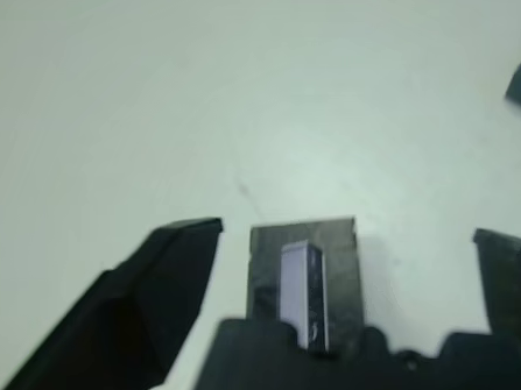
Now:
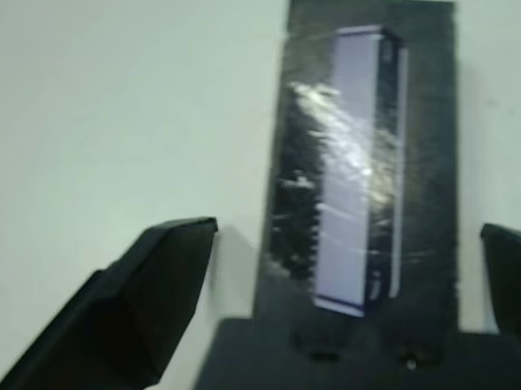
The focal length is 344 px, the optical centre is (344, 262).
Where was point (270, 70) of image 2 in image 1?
[244, 262]
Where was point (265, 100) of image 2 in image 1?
[242, 284]
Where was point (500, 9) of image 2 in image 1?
[391, 194]
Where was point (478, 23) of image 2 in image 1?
[377, 207]
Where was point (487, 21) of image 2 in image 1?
[383, 204]
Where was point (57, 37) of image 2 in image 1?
[99, 259]
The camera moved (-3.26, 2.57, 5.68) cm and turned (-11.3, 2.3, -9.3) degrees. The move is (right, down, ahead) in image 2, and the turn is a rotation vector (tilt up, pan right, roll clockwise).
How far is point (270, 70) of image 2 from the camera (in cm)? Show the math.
Match in image 1: (244, 262)
Lens distortion: small
With the camera's turn undone = (244, 262) rotated by (11.3, -2.3, 9.3) degrees = (233, 175)
Disparity in y = 175 - 70 = 105 px
Pixels from centre = 175 - 262 = -87 px
Depth = (focal length * move down - pixels from centre * move ahead) / disparity = (344 * 2.57 - (-87) * 5.68) / 105 = (884.08 - (-494.16)) / 105 = 1378.24 / 105 = 13.1 cm
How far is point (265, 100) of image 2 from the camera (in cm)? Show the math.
Match in image 1: (242, 284)
Lens distortion: small
With the camera's turn undone = (242, 284) rotated by (11.3, -2.3, 9.3) degrees = (229, 198)
Disparity in y = 198 - 100 = 98 px
Pixels from centre = 198 - 262 = -64 px
Depth = (focal length * move down - pixels from centre * move ahead) / disparity = (344 * 2.57 - (-64) * 5.68) / 98 = (884.08 - (-363.52)) / 98 = 1247.6 / 98 = 12.7 cm
